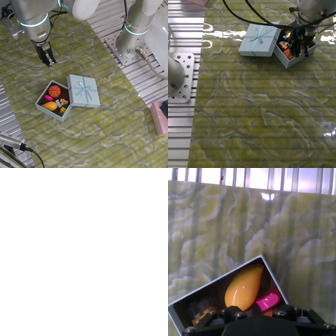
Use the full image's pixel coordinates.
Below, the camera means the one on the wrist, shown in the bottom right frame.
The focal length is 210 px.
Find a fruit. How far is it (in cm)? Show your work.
Location: (243, 287)
Edges: (230, 282), (258, 289)
Span in pixels = √((258 - 230)² + (289 - 282)²) = 29 px
True span ≈ 4.3 cm
Depth = focal length · true span / span in pixels = 210 · 4.3 / 29 = 31.1 cm
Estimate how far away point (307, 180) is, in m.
0.346
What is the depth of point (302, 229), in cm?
34.5
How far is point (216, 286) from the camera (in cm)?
34.5
